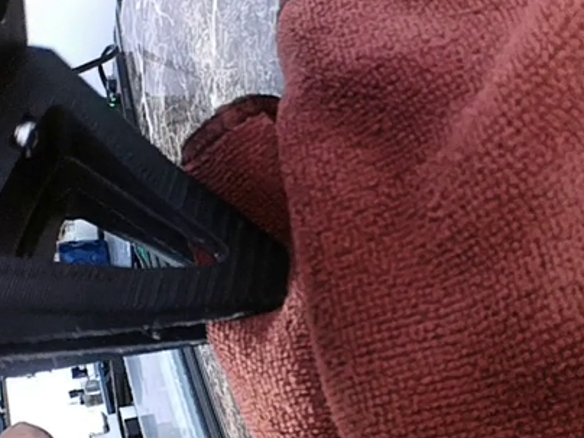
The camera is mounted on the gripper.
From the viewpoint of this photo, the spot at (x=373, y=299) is 7.9 centimeters away.
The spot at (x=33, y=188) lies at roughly 9.9 centimeters from the camera.
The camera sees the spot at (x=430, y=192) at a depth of 7.6 centimeters.
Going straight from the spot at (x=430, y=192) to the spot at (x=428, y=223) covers 0.5 centimeters.
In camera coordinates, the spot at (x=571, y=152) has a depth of 5.9 centimeters.
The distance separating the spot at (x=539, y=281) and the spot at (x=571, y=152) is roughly 1.8 centimeters.
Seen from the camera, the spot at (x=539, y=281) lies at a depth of 6.1 centimeters.
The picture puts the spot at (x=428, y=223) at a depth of 7.5 centimeters.
